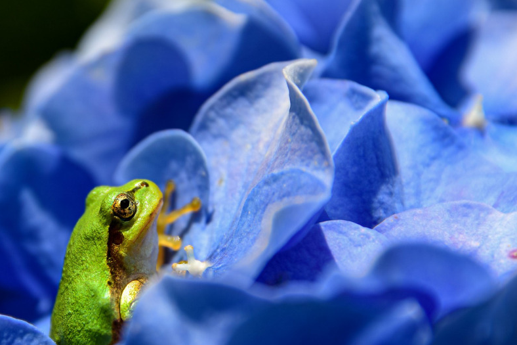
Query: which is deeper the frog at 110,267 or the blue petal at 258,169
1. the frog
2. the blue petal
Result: 1
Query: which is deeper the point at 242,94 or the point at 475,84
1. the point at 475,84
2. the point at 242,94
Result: 1
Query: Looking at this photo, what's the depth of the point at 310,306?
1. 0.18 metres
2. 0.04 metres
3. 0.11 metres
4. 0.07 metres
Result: 3
